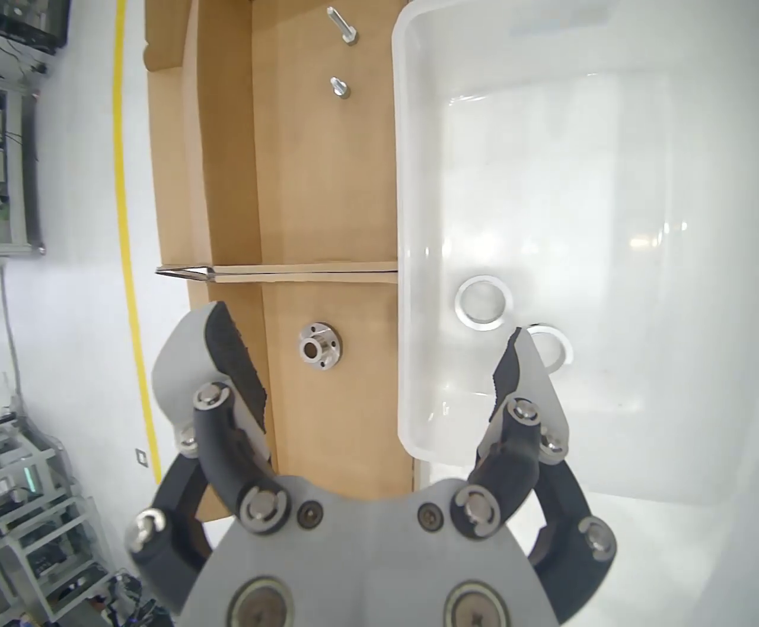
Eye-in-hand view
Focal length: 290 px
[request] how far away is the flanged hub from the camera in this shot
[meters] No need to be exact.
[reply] I'd estimate 0.31m.
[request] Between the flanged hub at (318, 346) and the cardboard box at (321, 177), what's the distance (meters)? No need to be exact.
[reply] That's roughly 0.18m.
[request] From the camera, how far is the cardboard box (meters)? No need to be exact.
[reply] Looks like 0.30m.
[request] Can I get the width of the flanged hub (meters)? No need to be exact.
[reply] My estimate is 0.05m.
